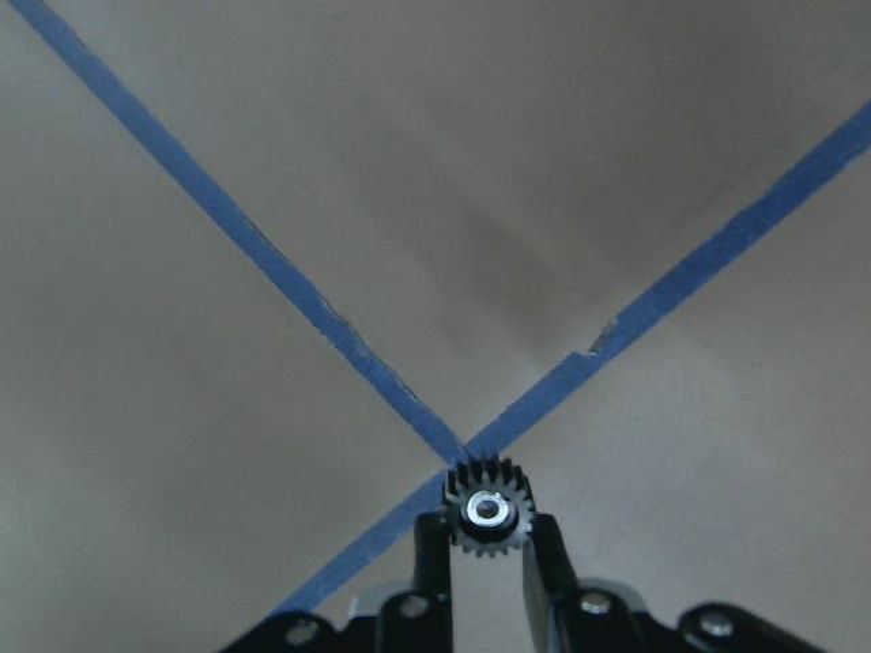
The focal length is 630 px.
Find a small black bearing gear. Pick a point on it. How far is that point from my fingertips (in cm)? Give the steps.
Where the fingertips would meet: pixel (484, 554), depth ~ 16.0 cm
Small black bearing gear: pixel (487, 502), depth ~ 15.9 cm
Ahead = object depth - fingertip depth = 15.9 - 16.0 = -0.1 cm
Right of the fingertips ~ 0.1 cm
Down from the fingertips ~ -1.3 cm
Straight-line distance = sqrt(ahead**2 + right**2 + down**2) = sqrt((-0.1)**2 + 0.1**2 + (-1.3)**2) = 1.3 cm
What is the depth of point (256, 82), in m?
0.203
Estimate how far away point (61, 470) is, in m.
0.252
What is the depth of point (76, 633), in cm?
27.0
